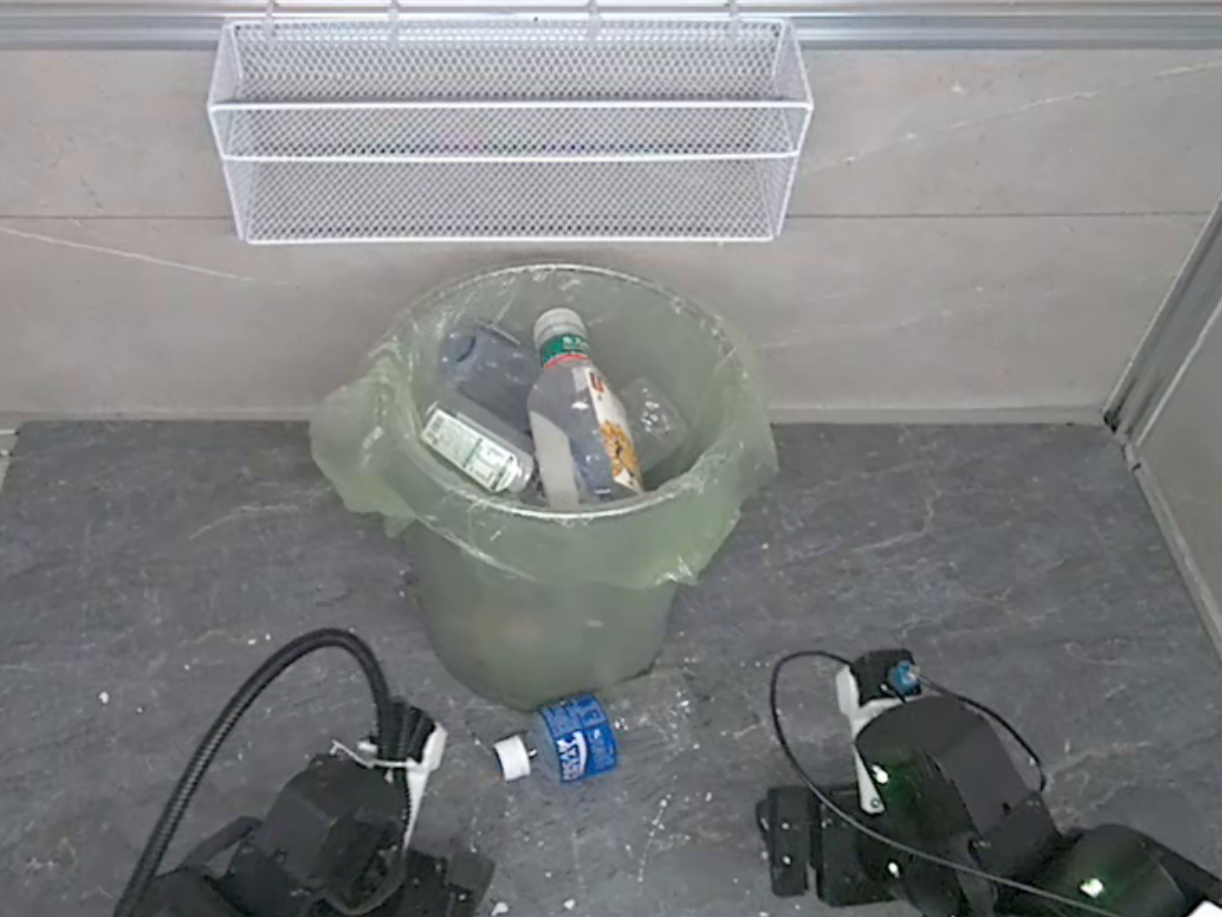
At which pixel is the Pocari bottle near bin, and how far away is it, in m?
(579, 739), 0.938 m
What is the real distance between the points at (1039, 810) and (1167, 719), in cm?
50.4
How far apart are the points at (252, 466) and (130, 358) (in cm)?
15.7
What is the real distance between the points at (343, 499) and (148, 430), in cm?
40.9
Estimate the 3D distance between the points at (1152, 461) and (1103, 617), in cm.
26.5
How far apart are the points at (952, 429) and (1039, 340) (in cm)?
11.7
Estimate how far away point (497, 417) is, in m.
0.941
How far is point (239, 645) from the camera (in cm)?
106.3
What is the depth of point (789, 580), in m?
1.109
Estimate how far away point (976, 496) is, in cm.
117.4
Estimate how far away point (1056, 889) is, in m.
0.563
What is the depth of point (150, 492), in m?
1.171
